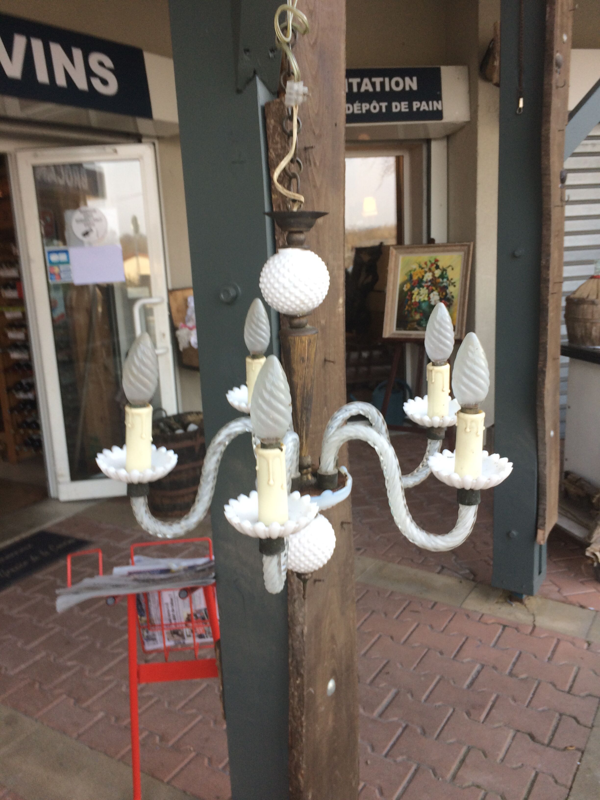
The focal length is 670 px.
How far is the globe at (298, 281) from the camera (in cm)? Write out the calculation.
Edges: (259, 281), (329, 281)
Real size ≈ 7.4 cm
Size in pixels = 329 - 259 = 70 px
Distance = focal length * real size / size in pixels = 670 * 7.4 / 70 = 70.8 cm
